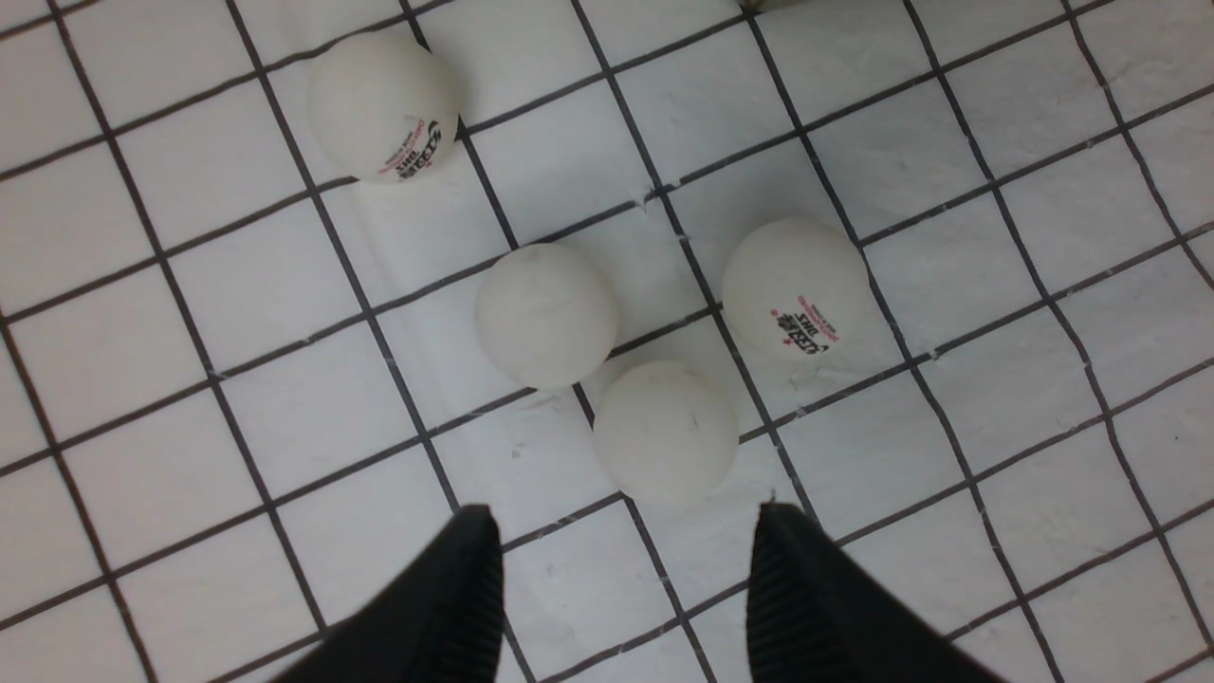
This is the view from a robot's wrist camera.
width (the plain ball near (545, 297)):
4 cm.
